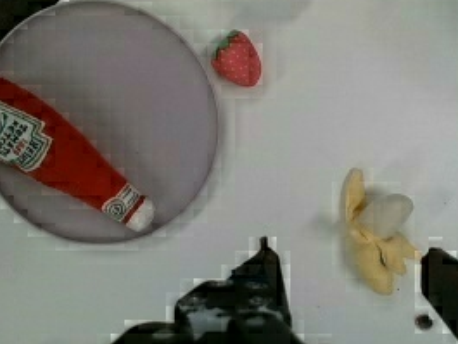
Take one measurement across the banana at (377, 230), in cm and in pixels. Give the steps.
Physical size: about 5.7 cm
Endpoints: (342, 234), (399, 228)
Size in the image = sqrt((399 - 342)^2 + (234 - 228)^2) = 57 px
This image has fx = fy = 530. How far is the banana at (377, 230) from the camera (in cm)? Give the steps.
Depth = focal length * physical size / size in the image = 530 * 5.7 / 57 = 53.0 cm
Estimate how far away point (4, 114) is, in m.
0.483
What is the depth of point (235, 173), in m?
0.550
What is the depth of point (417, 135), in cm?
55.3
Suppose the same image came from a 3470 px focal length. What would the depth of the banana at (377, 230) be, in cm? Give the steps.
Depth = focal length * physical size / size in the image = 3470 * 5.7 / 57 = 347.0 cm
